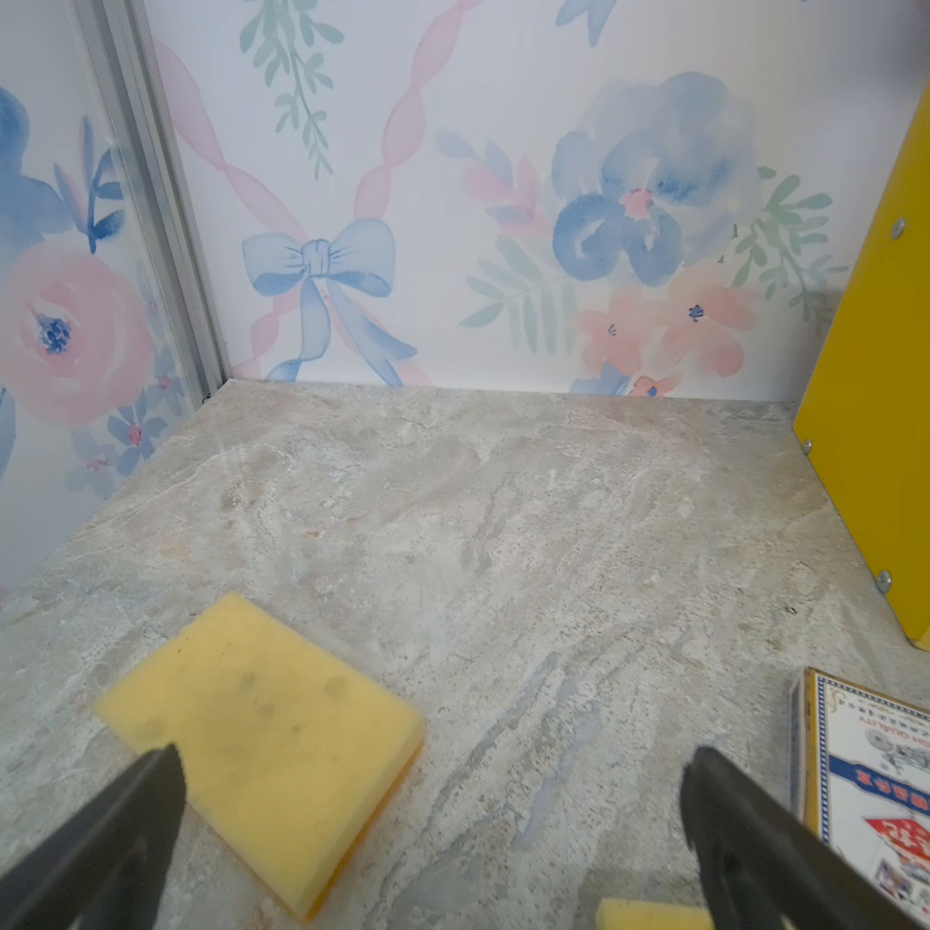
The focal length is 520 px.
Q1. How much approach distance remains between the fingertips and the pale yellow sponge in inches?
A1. 3.0

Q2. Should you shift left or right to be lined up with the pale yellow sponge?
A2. left

